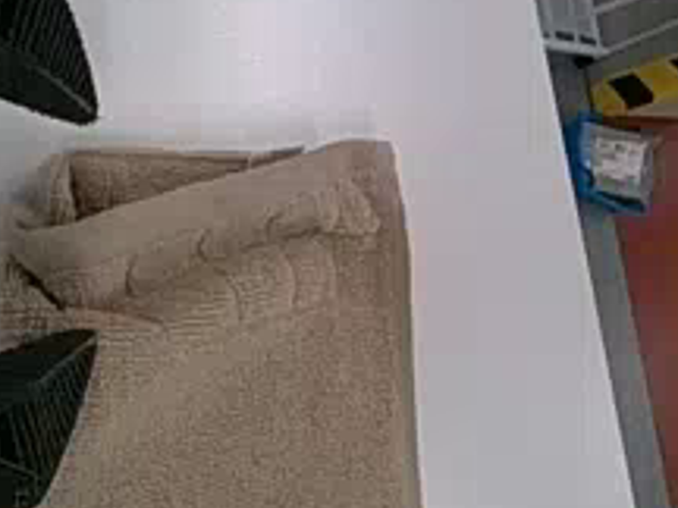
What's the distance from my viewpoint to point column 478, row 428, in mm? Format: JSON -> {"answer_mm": 339}
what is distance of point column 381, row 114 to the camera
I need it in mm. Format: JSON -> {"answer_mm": 323}
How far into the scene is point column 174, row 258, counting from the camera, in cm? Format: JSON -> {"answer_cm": 24.0}
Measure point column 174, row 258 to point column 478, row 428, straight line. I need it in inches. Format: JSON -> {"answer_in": 7.1}
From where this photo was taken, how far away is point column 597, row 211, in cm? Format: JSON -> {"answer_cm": 206.1}
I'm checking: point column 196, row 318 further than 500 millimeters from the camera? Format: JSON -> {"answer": false}
